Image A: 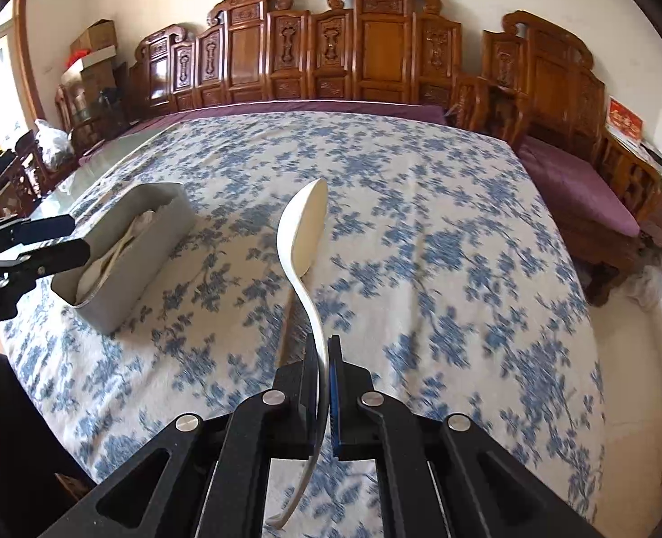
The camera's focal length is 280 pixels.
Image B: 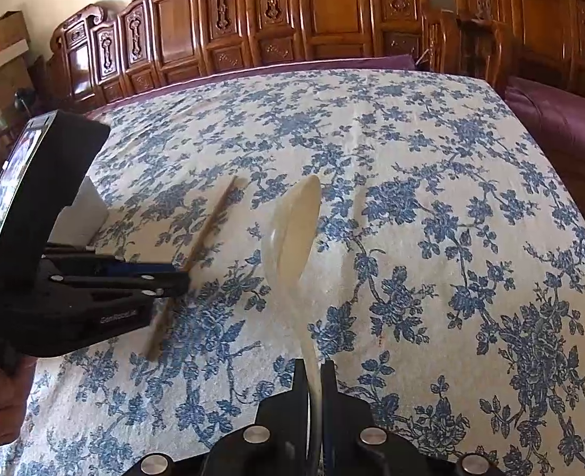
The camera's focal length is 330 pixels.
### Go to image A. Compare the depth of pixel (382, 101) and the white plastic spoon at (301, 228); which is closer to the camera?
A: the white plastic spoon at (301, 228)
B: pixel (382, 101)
A

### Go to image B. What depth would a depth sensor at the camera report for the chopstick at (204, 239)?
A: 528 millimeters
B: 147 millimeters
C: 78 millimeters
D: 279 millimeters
D

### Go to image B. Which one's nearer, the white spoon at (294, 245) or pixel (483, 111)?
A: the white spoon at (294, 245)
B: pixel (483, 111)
A

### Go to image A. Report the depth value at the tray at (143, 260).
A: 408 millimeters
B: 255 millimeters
B

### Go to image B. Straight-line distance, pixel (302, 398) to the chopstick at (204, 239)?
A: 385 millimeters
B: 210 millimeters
B

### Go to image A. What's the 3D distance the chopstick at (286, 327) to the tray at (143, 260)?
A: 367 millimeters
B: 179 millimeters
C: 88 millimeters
B

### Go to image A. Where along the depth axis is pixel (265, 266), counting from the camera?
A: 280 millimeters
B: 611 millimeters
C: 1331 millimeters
A

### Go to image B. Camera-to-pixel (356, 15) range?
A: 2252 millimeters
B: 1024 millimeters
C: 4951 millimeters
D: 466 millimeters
B

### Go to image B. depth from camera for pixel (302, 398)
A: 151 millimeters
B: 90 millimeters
B

